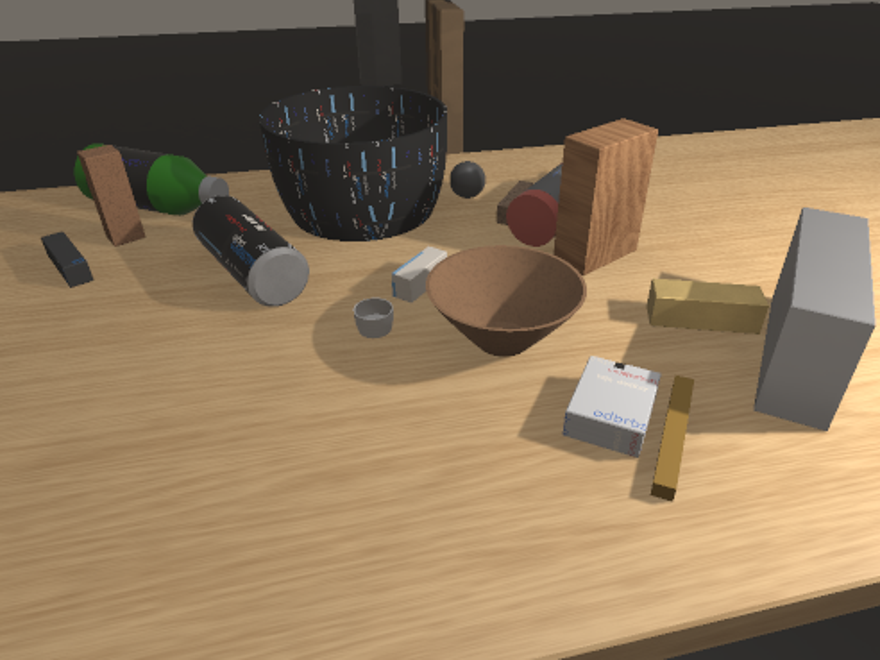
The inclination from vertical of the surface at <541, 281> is 36 degrees.
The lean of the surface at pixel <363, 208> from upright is 10 degrees.
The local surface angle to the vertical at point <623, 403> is 90 degrees.
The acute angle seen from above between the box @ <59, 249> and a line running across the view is 50 degrees.
